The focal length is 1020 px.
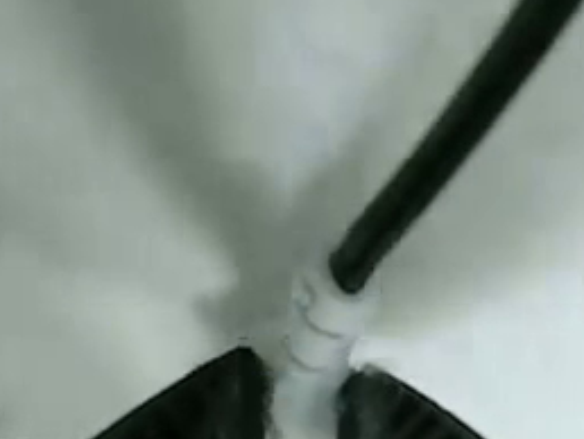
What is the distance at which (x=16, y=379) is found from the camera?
0.16m

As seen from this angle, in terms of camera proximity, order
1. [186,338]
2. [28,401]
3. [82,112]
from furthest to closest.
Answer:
[28,401], [186,338], [82,112]

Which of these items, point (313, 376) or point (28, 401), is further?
point (28, 401)

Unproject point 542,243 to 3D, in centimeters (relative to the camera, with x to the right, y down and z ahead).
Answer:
(2.6, 0.2, 10.4)

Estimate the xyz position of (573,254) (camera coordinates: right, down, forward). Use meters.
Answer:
(0.029, 0.004, 0.103)

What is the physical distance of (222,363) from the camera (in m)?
0.13

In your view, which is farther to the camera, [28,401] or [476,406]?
[28,401]

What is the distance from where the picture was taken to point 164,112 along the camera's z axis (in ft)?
0.35

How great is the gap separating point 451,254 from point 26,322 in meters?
0.07

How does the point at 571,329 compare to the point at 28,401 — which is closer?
the point at 571,329

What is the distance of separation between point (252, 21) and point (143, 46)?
1.3 centimetres

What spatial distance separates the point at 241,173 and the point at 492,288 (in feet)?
0.10

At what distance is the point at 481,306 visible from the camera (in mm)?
114

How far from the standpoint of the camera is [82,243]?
127mm

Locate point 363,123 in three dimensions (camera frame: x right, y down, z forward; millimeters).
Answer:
(7, -9, 99)

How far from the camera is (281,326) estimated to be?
127 millimetres

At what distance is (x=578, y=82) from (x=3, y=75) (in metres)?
0.06

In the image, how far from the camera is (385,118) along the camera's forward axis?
98 millimetres

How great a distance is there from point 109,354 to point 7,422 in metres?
0.04

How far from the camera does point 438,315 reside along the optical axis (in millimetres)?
118

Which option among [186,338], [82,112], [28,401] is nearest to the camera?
[82,112]

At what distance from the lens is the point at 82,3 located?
99 millimetres
